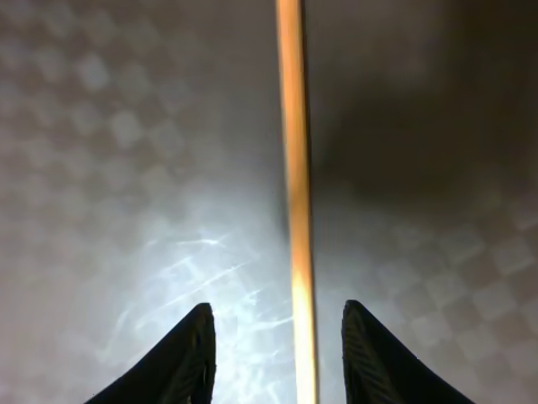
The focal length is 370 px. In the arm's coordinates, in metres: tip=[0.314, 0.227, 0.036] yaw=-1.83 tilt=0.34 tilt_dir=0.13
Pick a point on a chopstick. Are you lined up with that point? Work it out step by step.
Chopstick: at (296, 202)
Where the gripper would land: (286, 277)
Offset right in the picture ≈ 0.004 m
Offset up in the picture ≈ 0.029 m
Picture right, in the arm's axes = (cos(yaw), sin(yaw)) = (cos(-1.83), sin(-1.83)) = (-0.256, -0.967)
Picture up, in the arm's axes = (-sin(yaw), cos(yaw)) = (0.967, -0.256)
Move = offset right × picture right + offset up × picture up = 0.004 × (-0.256, -0.967) + 0.029 × (0.967, -0.256) = (0.027, -0.011) m
Goal = tip + move = (0.314, 0.227) + (0.027, -0.011) = (0.341, 0.216) m
Distance to move = √(0.027² + (-0.011)²) = 0.029 m
Lined up (within 0.02 m)? 0.029 ≥ 0.02, so no
